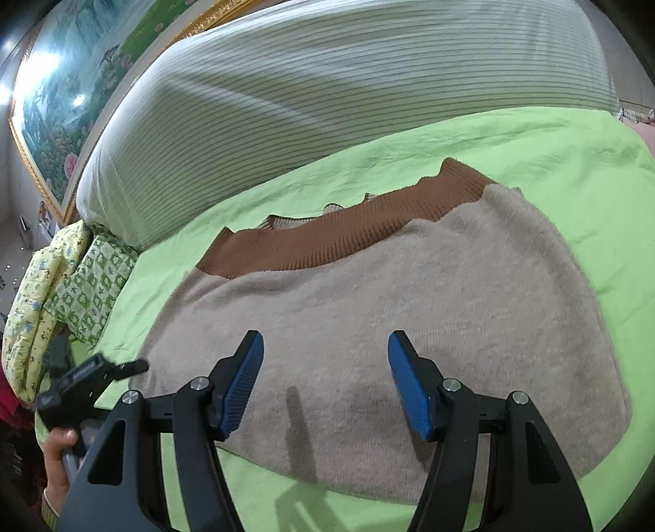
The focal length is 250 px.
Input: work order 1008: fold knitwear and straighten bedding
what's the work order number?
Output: it's work order 1008.
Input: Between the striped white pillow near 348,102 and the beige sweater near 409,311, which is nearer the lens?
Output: The beige sweater is in front.
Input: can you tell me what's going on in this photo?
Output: black gripper jaws with blue pads are held over a grey-beige knit garment with a brown ribbed band, laid on a light green sheet next to a striped pillow, with a framed painting behind.
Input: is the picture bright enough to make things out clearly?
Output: yes, it's well lit and mostly sharp, with some glare on the framed painting.
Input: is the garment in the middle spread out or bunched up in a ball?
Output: it's spread out mostly flat.
